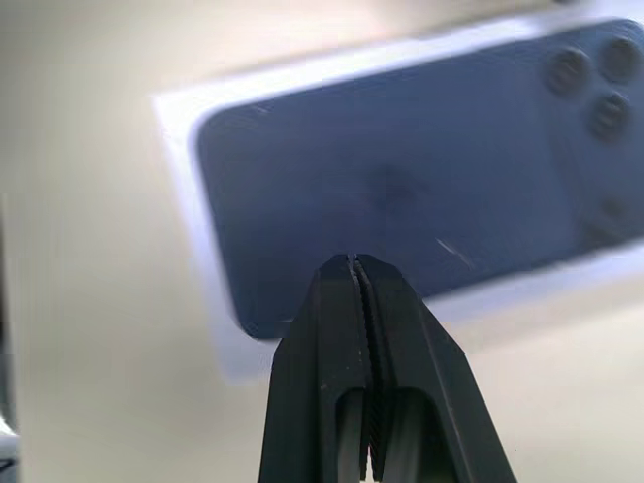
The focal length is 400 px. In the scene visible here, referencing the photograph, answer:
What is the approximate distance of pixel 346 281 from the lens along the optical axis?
0.253 feet

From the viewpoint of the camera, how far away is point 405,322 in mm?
67

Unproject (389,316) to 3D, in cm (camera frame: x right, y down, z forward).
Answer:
(1.3, 1.3, 6.8)

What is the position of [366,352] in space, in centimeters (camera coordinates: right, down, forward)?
(0.8, 1.8, 6.3)

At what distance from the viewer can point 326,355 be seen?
0.061 m

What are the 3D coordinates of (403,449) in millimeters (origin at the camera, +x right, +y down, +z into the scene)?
(13, 33, 62)

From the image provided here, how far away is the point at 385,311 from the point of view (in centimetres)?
6.9

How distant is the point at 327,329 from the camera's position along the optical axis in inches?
2.58

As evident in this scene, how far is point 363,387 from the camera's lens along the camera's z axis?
5.7cm

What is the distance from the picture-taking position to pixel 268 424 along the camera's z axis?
0.189 feet

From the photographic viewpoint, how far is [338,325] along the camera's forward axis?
0.217ft

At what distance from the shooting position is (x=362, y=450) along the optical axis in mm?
64

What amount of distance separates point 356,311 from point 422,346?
12mm
